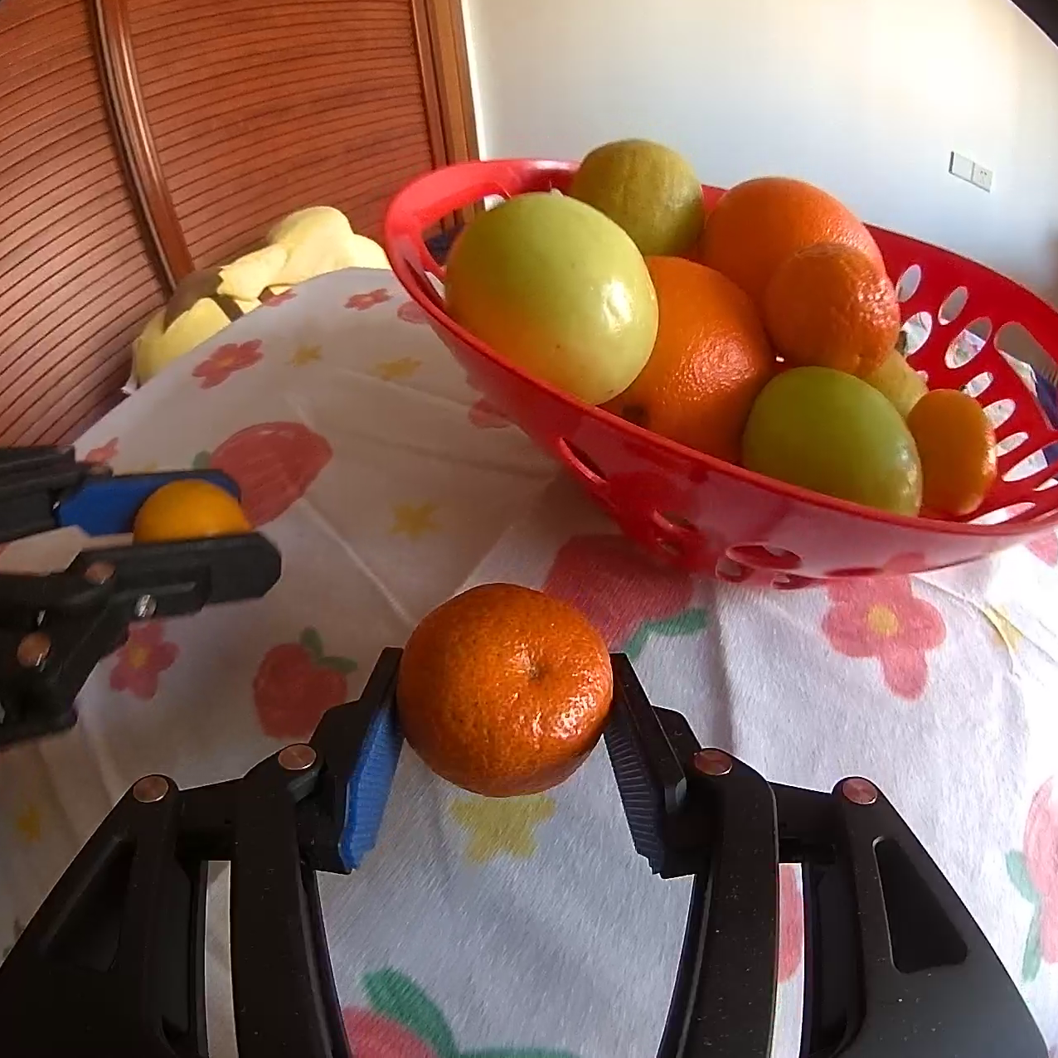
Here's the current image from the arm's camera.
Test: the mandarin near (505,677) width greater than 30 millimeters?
yep

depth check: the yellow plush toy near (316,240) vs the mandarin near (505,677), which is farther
the yellow plush toy

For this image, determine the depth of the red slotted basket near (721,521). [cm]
around 8.6 centimeters

